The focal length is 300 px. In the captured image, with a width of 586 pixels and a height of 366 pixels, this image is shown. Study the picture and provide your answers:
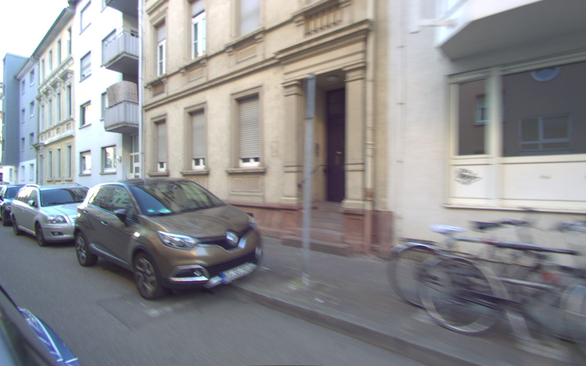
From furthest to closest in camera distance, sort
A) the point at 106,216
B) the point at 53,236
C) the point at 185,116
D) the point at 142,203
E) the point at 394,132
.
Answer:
the point at 185,116 > the point at 53,236 > the point at 394,132 > the point at 106,216 > the point at 142,203

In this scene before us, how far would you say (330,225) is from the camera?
6532 millimetres

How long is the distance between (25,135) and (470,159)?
36.3 metres

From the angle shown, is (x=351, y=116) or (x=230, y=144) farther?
(x=230, y=144)

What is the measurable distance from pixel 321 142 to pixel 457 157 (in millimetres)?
3349

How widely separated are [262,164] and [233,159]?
1.24m

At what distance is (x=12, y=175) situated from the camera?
33.0 metres

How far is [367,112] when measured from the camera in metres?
5.86

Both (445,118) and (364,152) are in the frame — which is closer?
(445,118)

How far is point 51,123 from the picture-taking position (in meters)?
23.2

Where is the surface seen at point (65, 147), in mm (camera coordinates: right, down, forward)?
(-14710, -2226, 20072)

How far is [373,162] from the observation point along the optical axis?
5.74m

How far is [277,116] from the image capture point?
7.44 meters

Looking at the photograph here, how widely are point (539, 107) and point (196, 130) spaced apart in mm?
8743

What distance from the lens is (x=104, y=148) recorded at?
1551 cm

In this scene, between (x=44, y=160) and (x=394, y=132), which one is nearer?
(x=394, y=132)

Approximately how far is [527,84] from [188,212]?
5.17 m

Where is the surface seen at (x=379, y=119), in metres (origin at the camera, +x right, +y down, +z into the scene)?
(1.71, -1.15, 5.74)

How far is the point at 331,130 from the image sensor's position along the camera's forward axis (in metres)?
7.71

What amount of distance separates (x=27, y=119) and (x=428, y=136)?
35404 mm

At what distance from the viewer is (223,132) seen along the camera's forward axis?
881 centimetres

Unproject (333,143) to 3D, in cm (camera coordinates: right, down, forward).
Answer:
(112, -94, 767)

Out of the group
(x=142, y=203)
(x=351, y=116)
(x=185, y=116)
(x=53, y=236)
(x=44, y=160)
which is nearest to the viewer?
(x=142, y=203)
